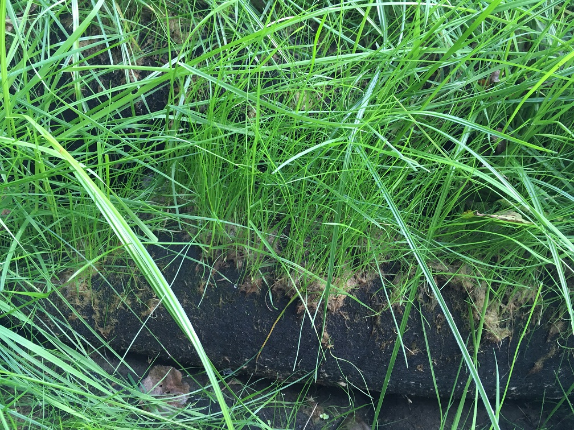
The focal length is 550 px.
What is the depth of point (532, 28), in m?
0.531
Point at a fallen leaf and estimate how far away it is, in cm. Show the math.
Location: (503, 216)
Edges: (463, 213), (533, 222)
Size in the image = √((533 − 463)² + (222 − 213)²) = 71 px
Real size ≈ 6.4 cm
Distance = focal length × real size ÷ size in the image = 550 × 6.4 ÷ 71 = 49.6 cm
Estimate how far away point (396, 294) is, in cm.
53.3
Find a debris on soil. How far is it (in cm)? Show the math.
Location: (166, 385)
Edges: (147, 375), (188, 399)
Size in the image = √((188 − 147)² + (399 − 375)²) = 48 px
Real size ≈ 4.9 cm
Distance = focal length × real size ÷ size in the image = 550 × 4.9 ÷ 48 = 56.1 cm
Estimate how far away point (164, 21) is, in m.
0.552
